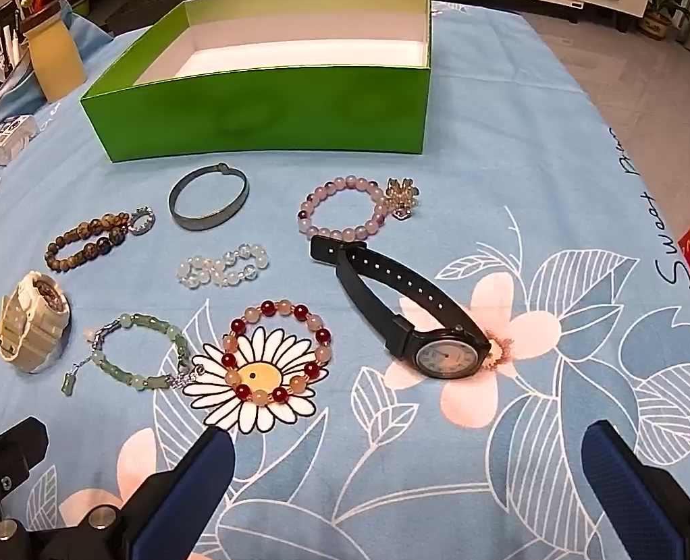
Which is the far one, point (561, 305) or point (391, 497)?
Point (561, 305).

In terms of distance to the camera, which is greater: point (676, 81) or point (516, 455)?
Point (676, 81).

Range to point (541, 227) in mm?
249 millimeters.

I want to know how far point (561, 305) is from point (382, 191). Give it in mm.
132 millimeters.

